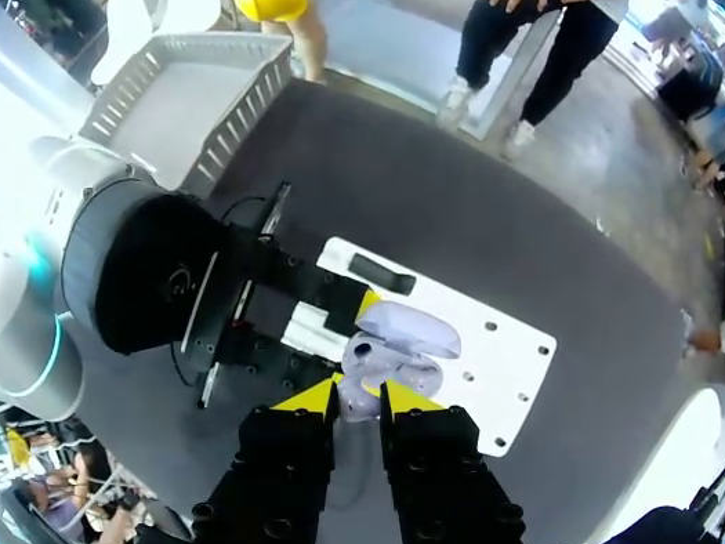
How far apart are the open case near (412, 334) and point (542, 493) in real space, point to point, in cm? Answer: Roughly 38.2 cm
what depth is the open case near (412, 334) at
(Unit: cm) Answer: Roughly 11.8 cm
Of the two, point (354, 177) and point (467, 130), which is closest to the camera? Answer: Point (354, 177)
When you look at this photo, can you tell me which of the two, point (423, 367) or point (358, 254), is positioned farther away from the camera that took it? Answer: Point (358, 254)
Point (383, 340) is how far from the camera, in cm? Answer: Roughly 12.5 cm
Find the depth of point (542, 493). (Unit: cm) Answer: Roughly 25.5 cm
